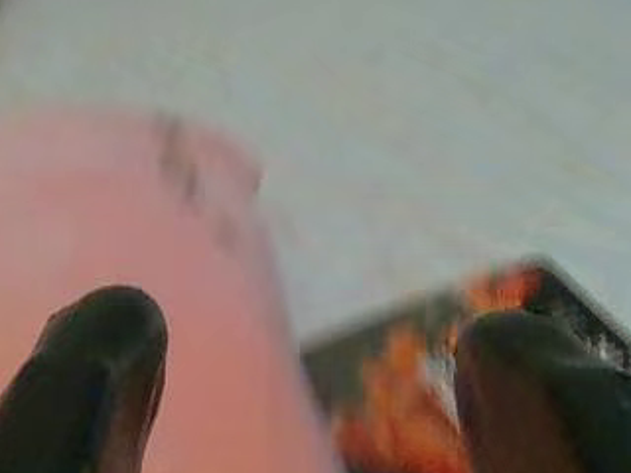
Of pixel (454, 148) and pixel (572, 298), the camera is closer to pixel (572, 298).
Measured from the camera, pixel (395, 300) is 431 millimeters away.
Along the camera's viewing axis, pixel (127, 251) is 282 millimeters out.
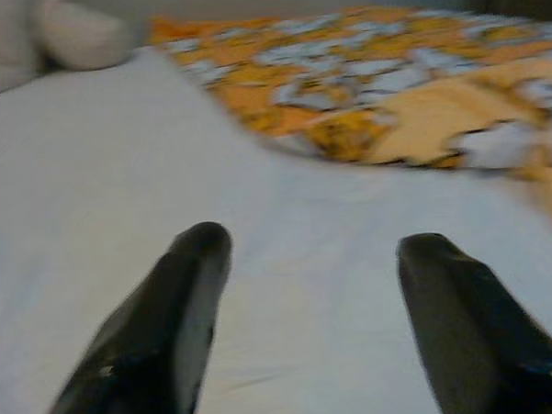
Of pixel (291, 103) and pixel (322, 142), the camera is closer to pixel (322, 142).
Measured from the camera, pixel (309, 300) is 298 millimeters away.
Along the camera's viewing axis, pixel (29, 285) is 342 millimeters out.
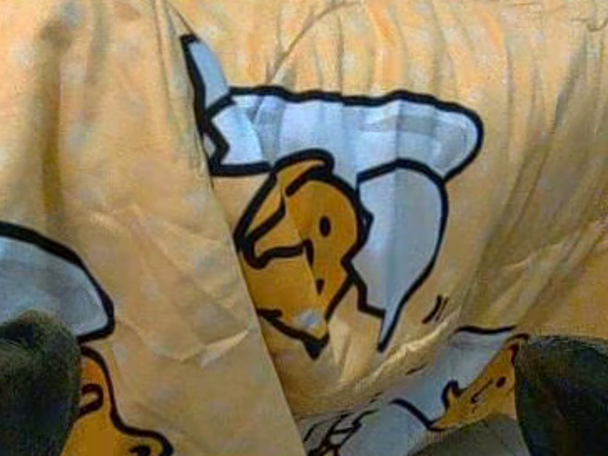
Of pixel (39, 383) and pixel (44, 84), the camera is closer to pixel (39, 383).
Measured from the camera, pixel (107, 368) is 313 millimeters away.
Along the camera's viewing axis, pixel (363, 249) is 384 millimeters out.
